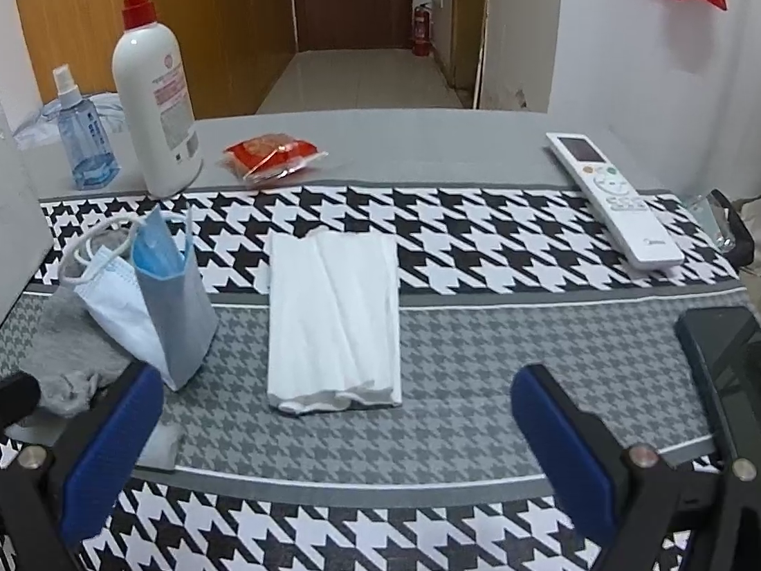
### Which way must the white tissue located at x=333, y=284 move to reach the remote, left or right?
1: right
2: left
1: right

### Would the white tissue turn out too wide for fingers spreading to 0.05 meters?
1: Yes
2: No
1: Yes

